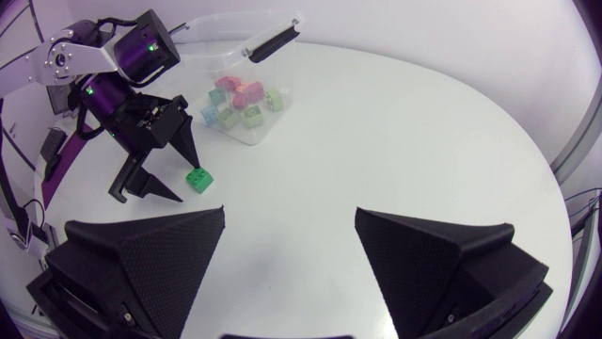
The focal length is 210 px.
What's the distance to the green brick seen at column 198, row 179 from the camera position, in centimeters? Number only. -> 30.0
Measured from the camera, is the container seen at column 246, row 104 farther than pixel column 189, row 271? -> yes
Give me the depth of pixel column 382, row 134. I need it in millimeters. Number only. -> 343
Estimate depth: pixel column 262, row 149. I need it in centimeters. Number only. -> 35.0
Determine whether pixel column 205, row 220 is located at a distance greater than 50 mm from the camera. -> yes
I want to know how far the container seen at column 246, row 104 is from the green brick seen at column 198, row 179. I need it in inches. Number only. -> 5.2
